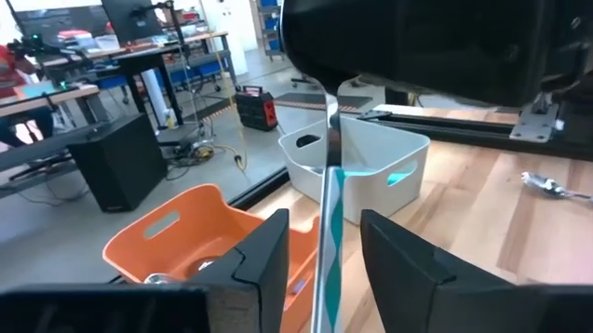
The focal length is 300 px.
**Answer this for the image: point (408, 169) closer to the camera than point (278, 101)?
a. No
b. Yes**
b.

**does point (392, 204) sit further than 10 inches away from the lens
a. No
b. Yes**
b.

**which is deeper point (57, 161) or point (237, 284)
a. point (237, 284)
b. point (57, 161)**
b.

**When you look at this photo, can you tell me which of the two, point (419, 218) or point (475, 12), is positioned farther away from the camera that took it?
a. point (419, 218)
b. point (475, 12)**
a.

